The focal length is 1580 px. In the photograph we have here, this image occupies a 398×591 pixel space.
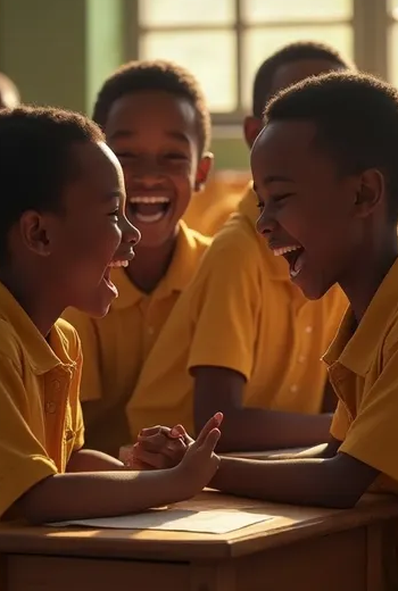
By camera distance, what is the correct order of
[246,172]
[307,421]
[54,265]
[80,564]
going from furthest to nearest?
[246,172] > [307,421] > [54,265] > [80,564]

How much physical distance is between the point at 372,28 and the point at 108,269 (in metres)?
4.03

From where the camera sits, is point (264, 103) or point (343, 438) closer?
point (343, 438)

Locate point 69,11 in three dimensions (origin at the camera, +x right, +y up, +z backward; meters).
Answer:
(-0.51, 1.11, -6.18)

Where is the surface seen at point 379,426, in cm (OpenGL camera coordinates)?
(23, -17, -204)

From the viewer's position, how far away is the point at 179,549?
5.67 ft

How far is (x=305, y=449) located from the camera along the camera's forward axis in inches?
106

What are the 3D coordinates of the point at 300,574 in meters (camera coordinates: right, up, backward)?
(0.12, -0.34, -1.92)

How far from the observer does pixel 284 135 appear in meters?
2.28

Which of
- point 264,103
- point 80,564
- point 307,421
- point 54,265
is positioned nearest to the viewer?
point 80,564

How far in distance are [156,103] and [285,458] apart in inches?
45.7

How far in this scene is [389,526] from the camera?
216 centimetres

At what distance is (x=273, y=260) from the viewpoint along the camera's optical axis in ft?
10.00

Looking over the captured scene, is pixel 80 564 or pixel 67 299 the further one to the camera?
pixel 67 299

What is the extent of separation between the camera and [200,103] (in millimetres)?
3425

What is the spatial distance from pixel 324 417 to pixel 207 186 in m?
3.08

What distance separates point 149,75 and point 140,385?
69 centimetres

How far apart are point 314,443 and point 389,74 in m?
3.55

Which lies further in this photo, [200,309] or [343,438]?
[200,309]

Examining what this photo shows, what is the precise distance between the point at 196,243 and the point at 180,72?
384mm

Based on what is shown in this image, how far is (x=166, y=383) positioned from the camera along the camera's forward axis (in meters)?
3.08

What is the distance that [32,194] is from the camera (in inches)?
88.5

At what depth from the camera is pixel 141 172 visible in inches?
128
